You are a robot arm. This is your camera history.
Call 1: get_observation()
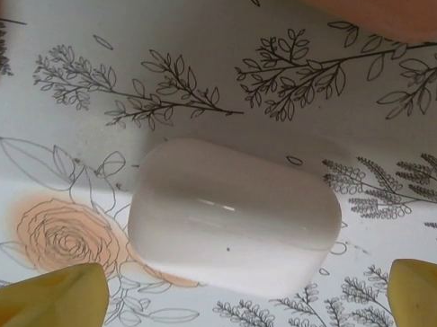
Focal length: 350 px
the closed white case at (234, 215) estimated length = 5.7 cm
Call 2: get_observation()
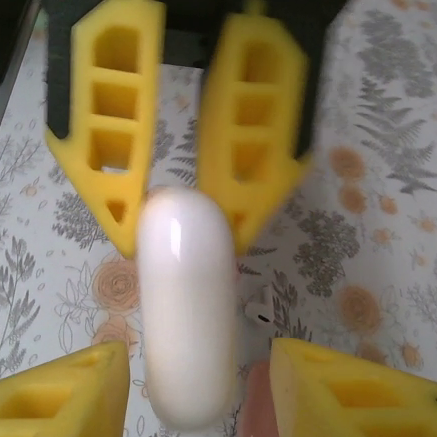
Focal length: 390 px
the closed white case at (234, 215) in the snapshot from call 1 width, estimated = 4.0 cm
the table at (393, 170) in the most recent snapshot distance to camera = 40.2 cm
